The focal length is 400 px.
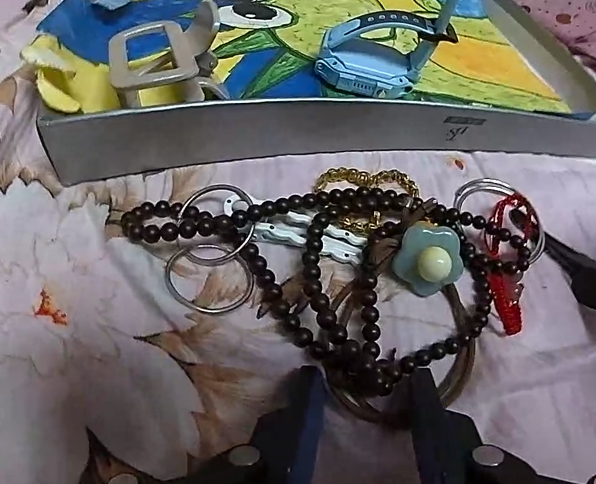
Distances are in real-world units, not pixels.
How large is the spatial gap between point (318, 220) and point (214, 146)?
0.05 m

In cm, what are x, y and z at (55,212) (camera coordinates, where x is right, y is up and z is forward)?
(-9.3, 1.3, 13.4)

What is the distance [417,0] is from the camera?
0.31m

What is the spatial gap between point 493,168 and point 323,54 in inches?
4.23

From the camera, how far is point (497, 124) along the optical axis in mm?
177

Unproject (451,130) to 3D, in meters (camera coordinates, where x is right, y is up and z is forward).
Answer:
(0.071, 0.054, 0.177)

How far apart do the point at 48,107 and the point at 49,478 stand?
0.12 meters

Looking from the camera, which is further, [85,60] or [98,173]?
[85,60]

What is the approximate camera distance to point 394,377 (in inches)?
4.50

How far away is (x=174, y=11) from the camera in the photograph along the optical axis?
0.24 metres

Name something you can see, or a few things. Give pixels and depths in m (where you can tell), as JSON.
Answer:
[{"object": "blue flower hair tie", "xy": [428, 261]}, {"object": "shallow grey box", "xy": [333, 136], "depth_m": 0.167}, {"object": "red cord bracelet", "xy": [507, 302]}, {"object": "dark bead necklace", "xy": [315, 271]}, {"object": "white clip", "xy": [300, 231], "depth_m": 0.143}, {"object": "gold chain", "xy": [365, 182]}]

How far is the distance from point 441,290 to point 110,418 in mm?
117

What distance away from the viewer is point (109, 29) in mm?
208

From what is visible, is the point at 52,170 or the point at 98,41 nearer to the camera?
the point at 52,170

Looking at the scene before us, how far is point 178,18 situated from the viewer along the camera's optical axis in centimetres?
23.2

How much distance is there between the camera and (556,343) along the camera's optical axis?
0.427ft

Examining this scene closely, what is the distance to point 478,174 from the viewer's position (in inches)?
7.26

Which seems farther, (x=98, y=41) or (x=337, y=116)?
(x=98, y=41)
